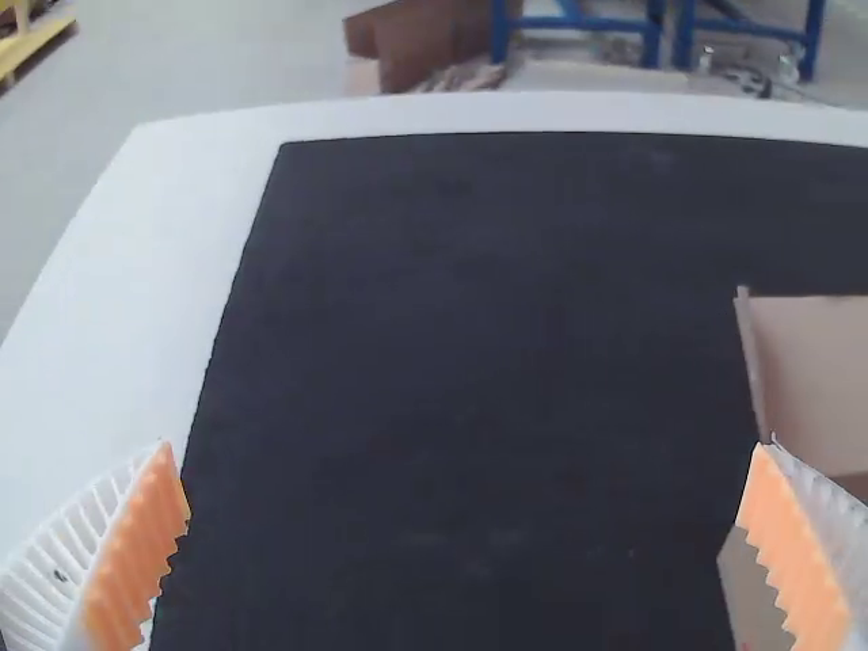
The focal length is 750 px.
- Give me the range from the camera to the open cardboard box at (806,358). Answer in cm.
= 42.9
